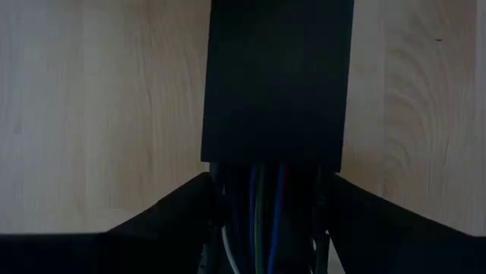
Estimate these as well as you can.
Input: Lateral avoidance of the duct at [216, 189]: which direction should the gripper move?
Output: right
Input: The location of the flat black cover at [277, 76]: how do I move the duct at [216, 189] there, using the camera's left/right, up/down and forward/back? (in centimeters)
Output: right 2.4 cm, up 4.4 cm, back 1.1 cm
